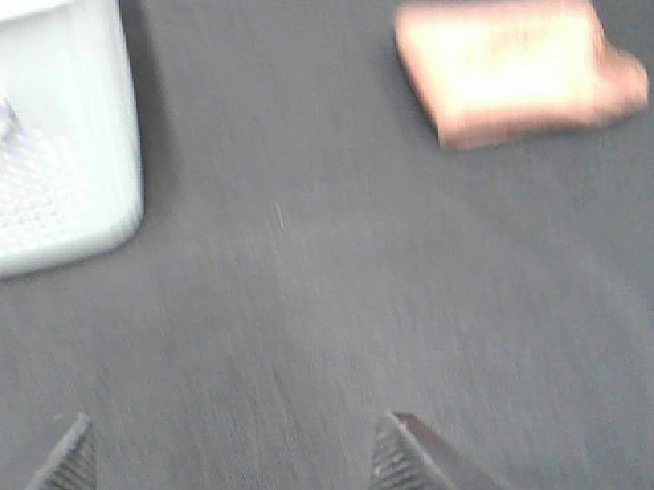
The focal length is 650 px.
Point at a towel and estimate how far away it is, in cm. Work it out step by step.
Position in the image: (519, 69)
Edges: (409, 76), (645, 69)
Span in pixels = sqrt((645 - 409)^2 + (76 - 69)^2) = 236 px
Physical span ≈ 19.0 cm
Distance = focal length * physical span / span in pixels = 650 * 19.0 / 236 = 52.3 cm
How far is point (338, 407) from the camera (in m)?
0.387
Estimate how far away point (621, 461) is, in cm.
36.3
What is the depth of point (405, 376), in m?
0.398
